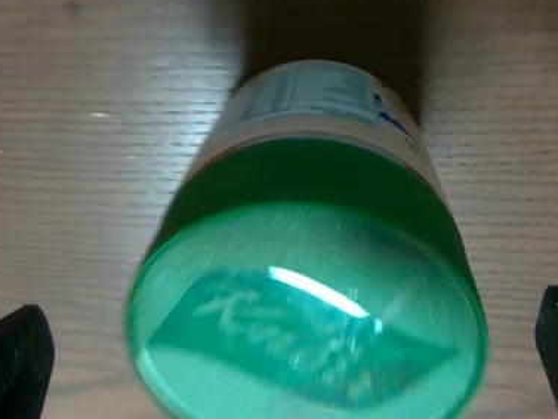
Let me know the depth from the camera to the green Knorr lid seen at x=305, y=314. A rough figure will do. 0.08 metres
